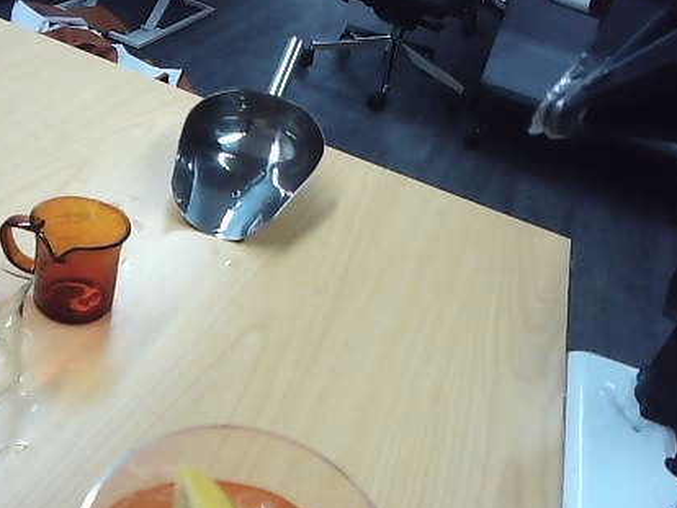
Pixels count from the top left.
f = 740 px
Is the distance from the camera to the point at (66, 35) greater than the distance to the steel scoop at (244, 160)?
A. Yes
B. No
A. Yes
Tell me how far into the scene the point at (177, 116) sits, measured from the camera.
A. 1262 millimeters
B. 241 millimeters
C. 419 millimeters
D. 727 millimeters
D. 727 millimeters
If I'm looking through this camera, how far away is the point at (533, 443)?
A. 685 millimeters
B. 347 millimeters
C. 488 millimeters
C. 488 millimeters
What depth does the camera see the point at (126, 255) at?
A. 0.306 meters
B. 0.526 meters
B. 0.526 meters
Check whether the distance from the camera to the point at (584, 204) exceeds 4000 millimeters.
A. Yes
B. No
B. No
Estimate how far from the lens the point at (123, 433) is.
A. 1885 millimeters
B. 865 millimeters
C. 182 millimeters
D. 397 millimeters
D. 397 millimeters
